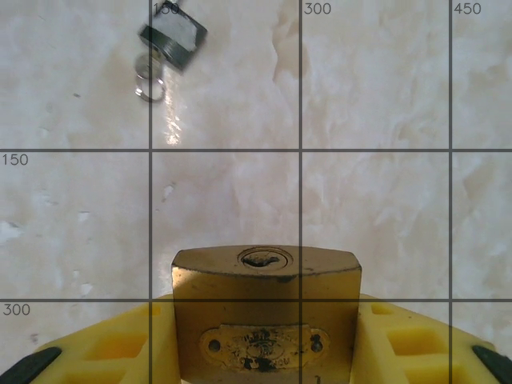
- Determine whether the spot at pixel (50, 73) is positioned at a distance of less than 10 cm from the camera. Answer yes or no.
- no
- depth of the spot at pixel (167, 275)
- It's 21.5 cm away.
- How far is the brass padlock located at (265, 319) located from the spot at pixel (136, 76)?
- Roughly 17.9 cm in a straight line.
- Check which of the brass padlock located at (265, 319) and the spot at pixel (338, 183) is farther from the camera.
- The spot at pixel (338, 183) lies farther out.
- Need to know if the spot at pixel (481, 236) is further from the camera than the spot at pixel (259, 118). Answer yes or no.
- yes
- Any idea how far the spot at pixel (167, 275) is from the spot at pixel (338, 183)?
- Around 14.0 cm, point to point.
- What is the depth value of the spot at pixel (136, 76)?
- Roughly 19.7 cm from the viewpoint.
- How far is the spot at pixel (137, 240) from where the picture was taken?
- About 20.8 cm.
